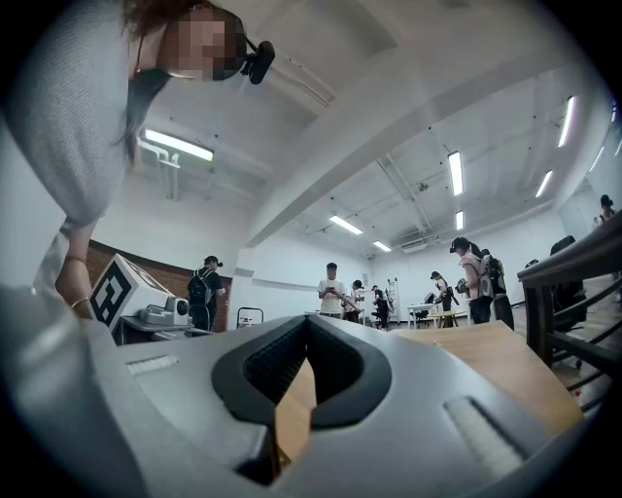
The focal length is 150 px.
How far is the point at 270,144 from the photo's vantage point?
1.96 meters

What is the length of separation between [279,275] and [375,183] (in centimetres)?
285.5

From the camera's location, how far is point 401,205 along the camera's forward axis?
10.511ft

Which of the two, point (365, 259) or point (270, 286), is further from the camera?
point (365, 259)

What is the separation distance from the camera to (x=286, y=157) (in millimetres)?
2037

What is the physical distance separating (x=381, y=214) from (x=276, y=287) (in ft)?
10.59

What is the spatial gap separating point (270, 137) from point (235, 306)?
290.6 cm

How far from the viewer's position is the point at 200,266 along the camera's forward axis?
228.3 cm

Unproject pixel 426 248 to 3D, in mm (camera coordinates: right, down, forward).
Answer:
(3819, 118, 4117)

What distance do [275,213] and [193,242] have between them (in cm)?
180.1

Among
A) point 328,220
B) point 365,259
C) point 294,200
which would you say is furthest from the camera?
point 365,259

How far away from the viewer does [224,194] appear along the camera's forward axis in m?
2.66

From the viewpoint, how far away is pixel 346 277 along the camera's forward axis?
4.48 meters

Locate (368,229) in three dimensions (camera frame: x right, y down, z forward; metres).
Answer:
(1.780, -0.489, 4.302)

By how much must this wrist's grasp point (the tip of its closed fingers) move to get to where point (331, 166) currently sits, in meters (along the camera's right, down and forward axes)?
(0.185, -0.715, 1.040)

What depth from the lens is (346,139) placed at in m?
1.07

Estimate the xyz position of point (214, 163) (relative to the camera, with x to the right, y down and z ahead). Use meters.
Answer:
(-1.656, -1.391, 2.055)

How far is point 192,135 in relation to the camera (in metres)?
1.56

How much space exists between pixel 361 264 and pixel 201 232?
15.905 feet

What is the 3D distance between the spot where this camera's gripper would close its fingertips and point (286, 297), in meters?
3.33

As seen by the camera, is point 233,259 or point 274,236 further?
point 274,236

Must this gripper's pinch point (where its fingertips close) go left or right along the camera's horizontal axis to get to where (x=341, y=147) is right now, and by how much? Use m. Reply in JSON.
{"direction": "right", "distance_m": 0.269}

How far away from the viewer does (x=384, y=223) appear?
4.03m

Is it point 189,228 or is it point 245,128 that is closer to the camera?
point 245,128

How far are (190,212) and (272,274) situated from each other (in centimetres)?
213.2

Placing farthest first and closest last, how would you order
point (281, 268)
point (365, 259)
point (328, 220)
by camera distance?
1. point (365, 259)
2. point (328, 220)
3. point (281, 268)

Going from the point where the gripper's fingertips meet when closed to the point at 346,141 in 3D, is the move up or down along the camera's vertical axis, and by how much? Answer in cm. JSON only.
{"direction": "up", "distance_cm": 92.2}
